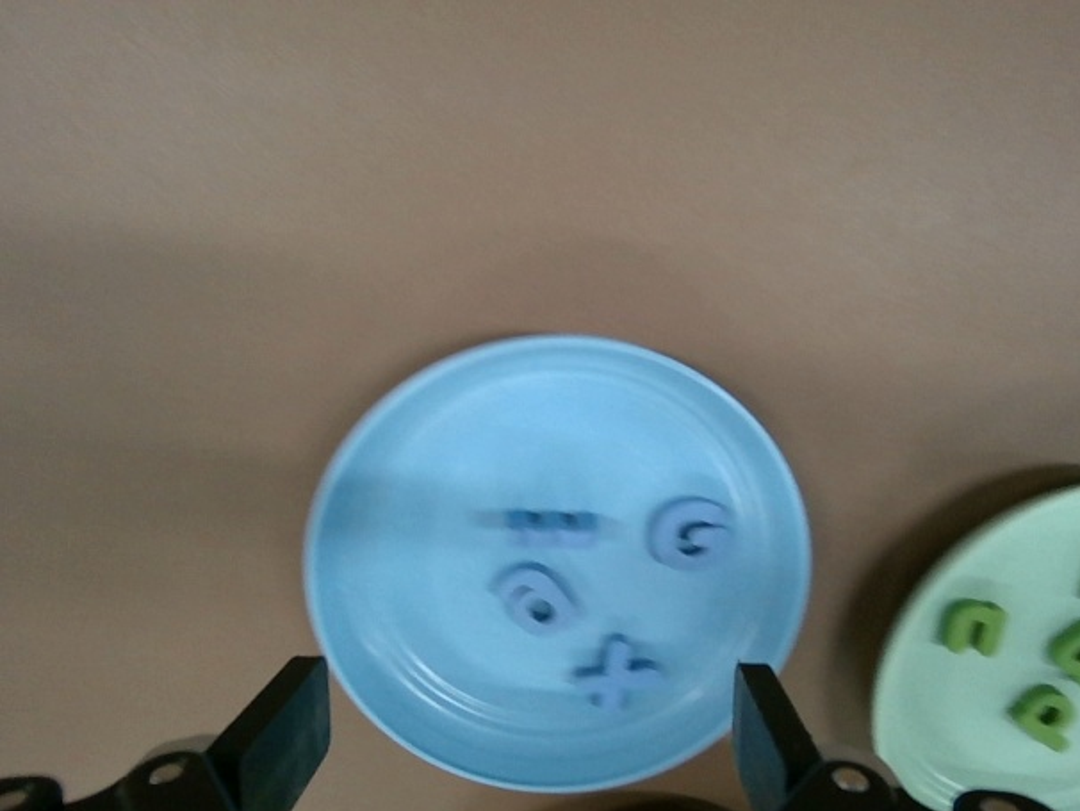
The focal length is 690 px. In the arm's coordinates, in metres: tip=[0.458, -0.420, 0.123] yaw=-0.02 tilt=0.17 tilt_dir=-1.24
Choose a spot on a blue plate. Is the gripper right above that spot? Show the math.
Blue plate: at (556, 539)
Going straight down, the gripper lands at: (532, 513)
Gap right in the image ~ 0.010 m
Gap up in the image ~ -0.011 m
Image right, in the arm's axes = (cos(yaw), sin(yaw)) = (cos(-0.02), sin(-0.02)) = (1.000, -0.020)
Image up, in the arm's axes = (-sin(yaw), cos(yaw)) = (0.020, 1.000)
Move = gap right * image right + gap up * image up = 0.010 * (1.000, -0.020) + (-0.011) * (0.020, 1.000) = (0.010, -0.011) m
Target = tip + move = (0.458, -0.420) + (0.010, -0.011) = (0.468, -0.431) m
Distance to move = sqrt(0.010**2 + (-0.011)**2) = 0.015 m
Lined up (within 0.02 m)? 0.015 < 0.02, so yes
